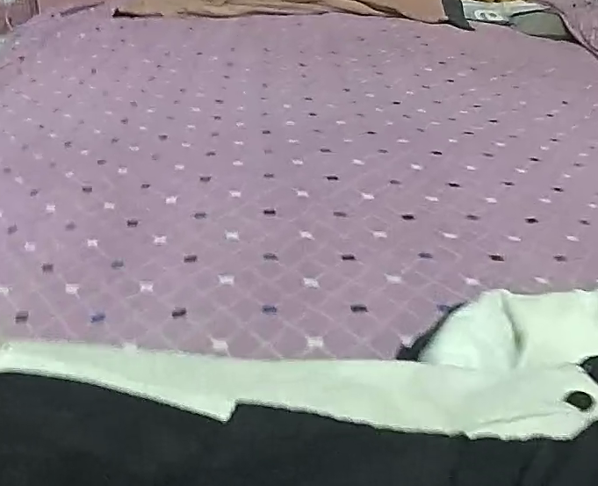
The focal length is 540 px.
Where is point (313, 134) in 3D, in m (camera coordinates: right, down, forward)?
(0.015, -0.102, 0.497)

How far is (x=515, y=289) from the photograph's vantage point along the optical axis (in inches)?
12.67

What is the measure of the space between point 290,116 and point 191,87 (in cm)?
14.9

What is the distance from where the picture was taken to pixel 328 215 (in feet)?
1.245

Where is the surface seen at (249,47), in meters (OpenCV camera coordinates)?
(-0.066, -0.300, 0.779)

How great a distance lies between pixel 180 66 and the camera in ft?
2.264

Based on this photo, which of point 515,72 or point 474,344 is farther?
point 515,72

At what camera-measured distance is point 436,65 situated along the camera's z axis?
728 millimetres

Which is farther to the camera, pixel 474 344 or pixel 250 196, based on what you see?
pixel 250 196

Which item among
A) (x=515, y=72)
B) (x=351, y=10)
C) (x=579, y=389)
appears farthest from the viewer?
(x=351, y=10)

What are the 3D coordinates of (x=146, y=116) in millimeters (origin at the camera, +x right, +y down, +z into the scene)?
(-154, -137, 536)

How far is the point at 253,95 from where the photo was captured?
0.587 m

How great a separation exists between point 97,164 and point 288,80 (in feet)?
0.940

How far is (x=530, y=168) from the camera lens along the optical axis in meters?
0.470

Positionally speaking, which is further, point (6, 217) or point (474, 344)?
point (6, 217)

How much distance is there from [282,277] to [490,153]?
279mm

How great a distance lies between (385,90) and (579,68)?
0.513m

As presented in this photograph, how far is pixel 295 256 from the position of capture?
33.9cm

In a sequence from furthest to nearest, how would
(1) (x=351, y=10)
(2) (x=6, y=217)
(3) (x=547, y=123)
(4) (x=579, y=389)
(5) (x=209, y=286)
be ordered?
(1) (x=351, y=10) → (3) (x=547, y=123) → (2) (x=6, y=217) → (5) (x=209, y=286) → (4) (x=579, y=389)

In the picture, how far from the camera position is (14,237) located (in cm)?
35.3

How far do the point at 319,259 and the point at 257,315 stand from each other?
2.50 inches

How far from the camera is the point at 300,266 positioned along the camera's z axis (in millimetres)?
330
